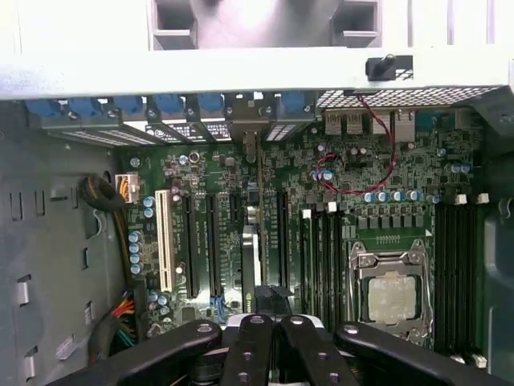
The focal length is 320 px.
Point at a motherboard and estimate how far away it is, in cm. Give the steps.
Location: (350, 256)
Edges: (130, 230), (436, 228)
Size in the image = √((436 - 130)² + (230 - 228)²) = 306 px
True size ≈ 27.5 cm
Depth = focal length × true size / size in the image = 320 × 27.5 / 306 = 28.8 cm
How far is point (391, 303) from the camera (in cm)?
28.2
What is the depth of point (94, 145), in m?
0.236
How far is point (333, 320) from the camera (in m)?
0.286
